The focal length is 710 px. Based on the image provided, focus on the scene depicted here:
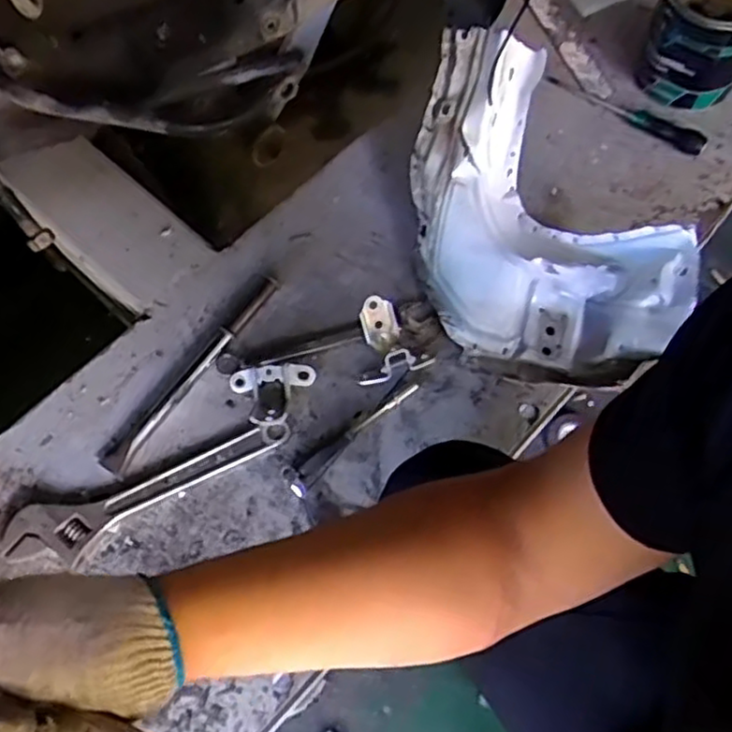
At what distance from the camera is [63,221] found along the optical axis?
1.03 m

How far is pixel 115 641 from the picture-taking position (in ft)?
1.11

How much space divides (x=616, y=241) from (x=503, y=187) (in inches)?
7.46

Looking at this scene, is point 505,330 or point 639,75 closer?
point 505,330

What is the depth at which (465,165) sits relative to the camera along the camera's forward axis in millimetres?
978

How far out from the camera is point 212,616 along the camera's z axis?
15.25 inches

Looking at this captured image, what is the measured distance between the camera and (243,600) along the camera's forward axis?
1.312ft

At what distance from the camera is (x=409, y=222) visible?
1.02 meters

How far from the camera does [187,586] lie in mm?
388

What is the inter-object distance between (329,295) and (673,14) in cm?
61.7

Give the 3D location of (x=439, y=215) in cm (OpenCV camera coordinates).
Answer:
(10.1, -20.6, 97.3)

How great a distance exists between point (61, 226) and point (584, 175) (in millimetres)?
769

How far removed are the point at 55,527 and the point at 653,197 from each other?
918 mm

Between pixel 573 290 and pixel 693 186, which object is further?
pixel 693 186

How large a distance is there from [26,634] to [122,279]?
29.89 inches

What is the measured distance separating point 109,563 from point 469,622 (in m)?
0.56

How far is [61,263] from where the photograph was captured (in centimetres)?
70.0

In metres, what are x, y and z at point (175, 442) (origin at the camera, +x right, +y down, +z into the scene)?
(-0.244, 0.098, 0.908)

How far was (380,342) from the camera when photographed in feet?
3.09

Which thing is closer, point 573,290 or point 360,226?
point 573,290

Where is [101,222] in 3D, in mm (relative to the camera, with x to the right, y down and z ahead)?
(-388, -211, 1042)
